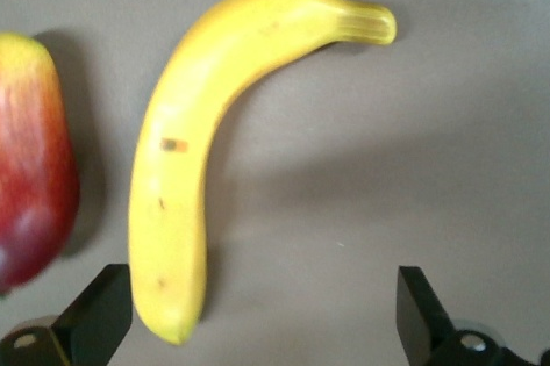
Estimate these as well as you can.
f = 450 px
- As seen from the camera, a string stretched from the gripper to the banana would run in which direction, right or left?
= left
- In standard image coordinates, is the x value of the banana less than half the image width?
= yes
